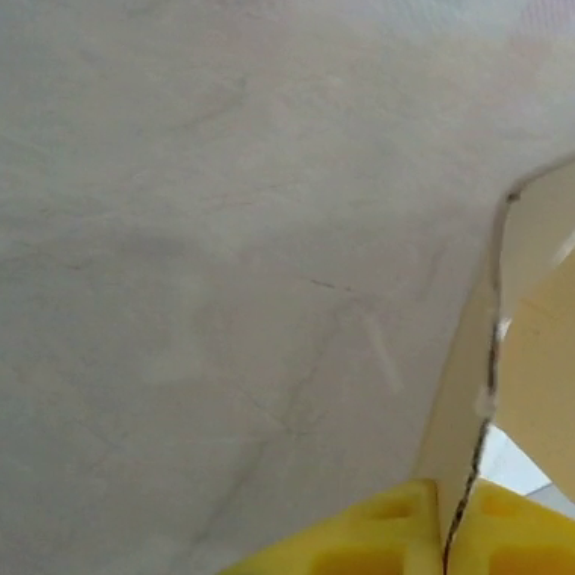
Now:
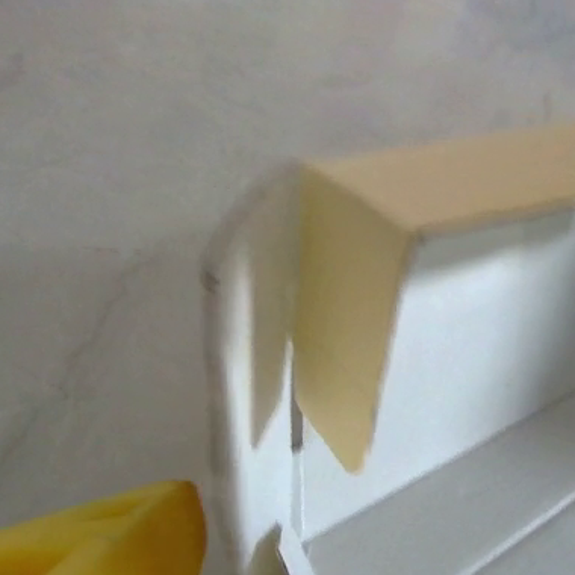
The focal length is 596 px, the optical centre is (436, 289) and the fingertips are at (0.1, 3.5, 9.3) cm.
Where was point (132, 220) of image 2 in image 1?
[343, 254]
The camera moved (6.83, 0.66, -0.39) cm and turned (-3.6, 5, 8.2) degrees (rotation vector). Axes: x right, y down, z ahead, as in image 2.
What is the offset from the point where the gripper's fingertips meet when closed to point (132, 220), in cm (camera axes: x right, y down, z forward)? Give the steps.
Same point in image 1: (343, 254)
Lens distortion: small
With the camera's turn undone = (343, 254) rotated by (3.6, -5, -8.2) degrees = (282, 233)
Disparity in x = 282 - 132 = 150 px
Pixels from centre = 282 - 436 = -154 px
Depth = (focal length · move right - pixels from centre · move ahead) / disparity = (596 · 6.83 - (-154) · (-0.39)) / 150 = (4070.68 - 60.06) / 150 = 4010.62 / 150 = 26.7 cm
Right of the camera = (x - centre x) · depth / focal length = (132 - 436) · 26.7 / 596 = -13.6 cm
Down from the camera = (y - centre y) · depth / focal length = (220 - 289) · 26.7 / 596 = -3.1 cm
Offset = (right, down, depth) - fingertips = (-13.6, -3.1, 26.7) - (0.1, 3.5, 9.3) = (-13.7, -6.6, 17.4) cm
Between the fingers? no
